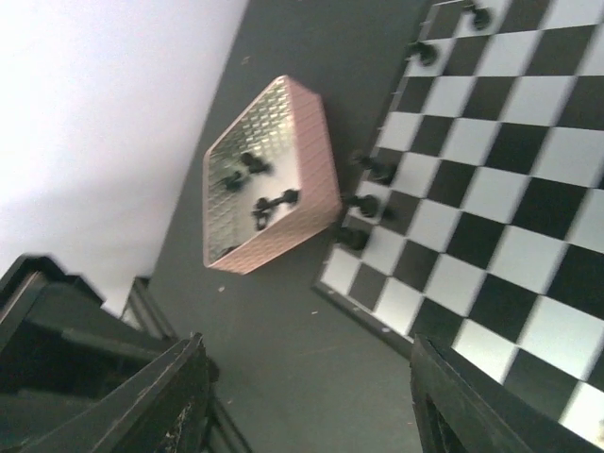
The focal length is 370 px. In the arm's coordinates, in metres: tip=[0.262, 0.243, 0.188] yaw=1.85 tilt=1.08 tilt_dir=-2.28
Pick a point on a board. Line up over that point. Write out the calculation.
Board: at (481, 260)
Where the gripper would land: (524, 364)
Error right in the picture ~ -0.012 m
Error up in the picture ~ 0.063 m
Picture right, in the arm's axes = (cos(yaw), sin(yaw)) = (cos(1.85), sin(1.85)) = (-0.276, 0.961)
Picture up, in the arm's axes = (-sin(yaw), cos(yaw)) = (-0.961, -0.276)
Move = error right * picture right + error up * picture up = -0.012 * (-0.276, 0.961) + 0.063 * (-0.961, -0.276) = (-0.057, -0.029) m
New position = tip + move = (0.262, 0.243) + (-0.057, -0.029) = (0.205, 0.214) m
Distance to move = sqrt((-0.057)**2 + (-0.029)**2) = 0.064 m
Lined up before the move (within 0.02 m)? 0.064 >= 0.02, so no
